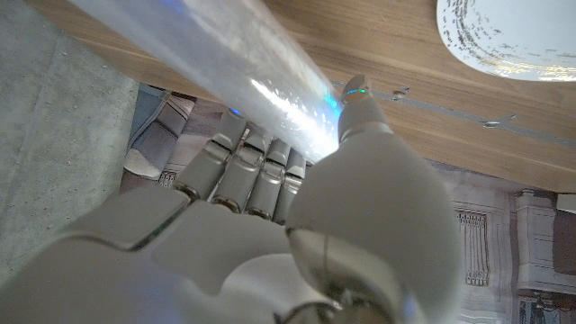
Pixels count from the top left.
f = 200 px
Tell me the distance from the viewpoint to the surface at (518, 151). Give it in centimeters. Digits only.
41.2
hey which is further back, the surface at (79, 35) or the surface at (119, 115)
surface at (119, 115)
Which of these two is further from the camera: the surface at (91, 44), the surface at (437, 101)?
surface at (91, 44)
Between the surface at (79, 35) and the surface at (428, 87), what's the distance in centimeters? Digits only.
66.0
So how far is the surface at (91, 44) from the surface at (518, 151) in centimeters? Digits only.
93.3
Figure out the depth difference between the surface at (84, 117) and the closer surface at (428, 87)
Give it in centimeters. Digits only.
20.9
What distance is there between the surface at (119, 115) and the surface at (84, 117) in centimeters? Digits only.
9.6
